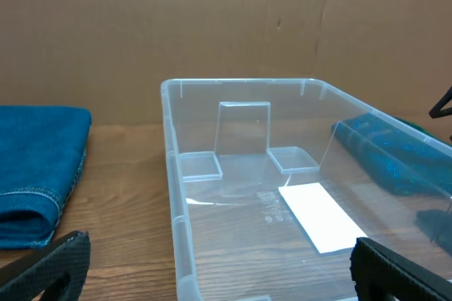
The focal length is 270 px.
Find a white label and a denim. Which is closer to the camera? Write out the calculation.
White label: pixel (331, 228), depth ≈ 34.3 cm
Denim: pixel (18, 145), depth ≈ 38.3 cm
Depths: 34.3 < 38.3
Closer: white label
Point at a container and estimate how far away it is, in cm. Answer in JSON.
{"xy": [264, 135], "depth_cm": 48.7}
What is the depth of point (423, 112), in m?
0.761
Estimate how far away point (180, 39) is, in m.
0.540
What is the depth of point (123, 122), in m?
0.595
